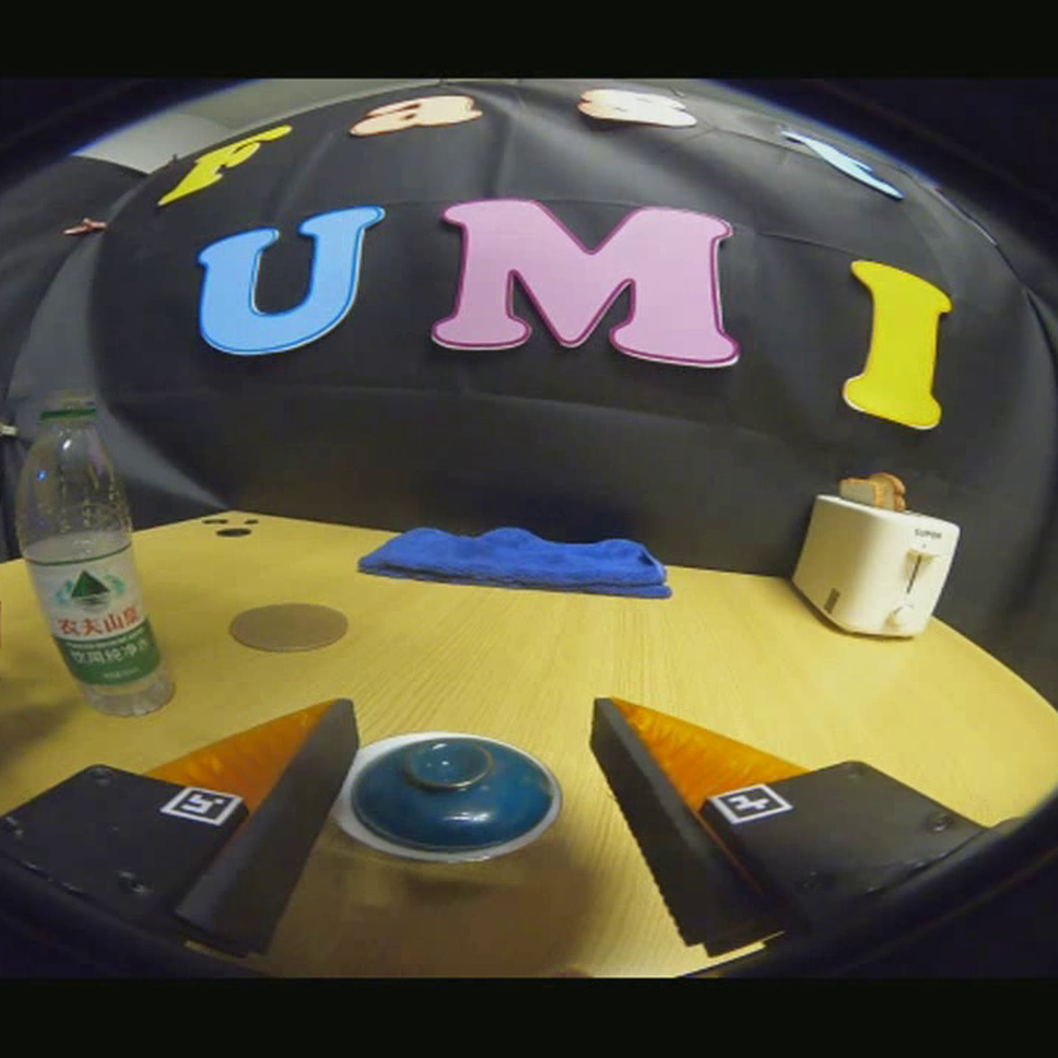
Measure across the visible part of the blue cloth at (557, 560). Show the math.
Physical span ~ 35.2 cm
Endpoints: (380, 547), (665, 569)
Span in pixels = sqrt((665 - 380)**2 + (569 - 547)**2) = 286 px
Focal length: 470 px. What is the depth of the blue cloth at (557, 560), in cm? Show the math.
Distance from the camera = focal length * physical span / span in pixels = 470 * 35.2 / 286 = 57.8 cm
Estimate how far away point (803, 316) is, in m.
0.430
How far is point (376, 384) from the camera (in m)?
0.623
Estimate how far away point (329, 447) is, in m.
0.685
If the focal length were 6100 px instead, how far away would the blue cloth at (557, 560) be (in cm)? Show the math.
Distance from the camera = focal length * physical span / span in pixels = 6100 * 35.2 / 286 = 750.8 cm
